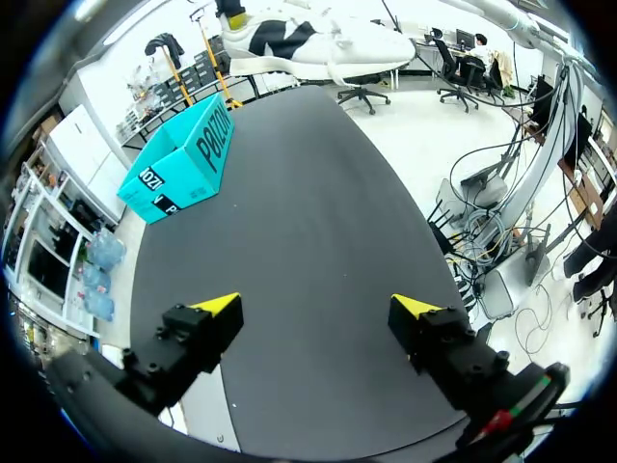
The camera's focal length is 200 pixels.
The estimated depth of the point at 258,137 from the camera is 22.9 inches.
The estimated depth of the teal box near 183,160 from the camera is 14.1 inches.
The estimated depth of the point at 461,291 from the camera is 27.9 inches.
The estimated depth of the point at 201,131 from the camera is 16.4 inches.
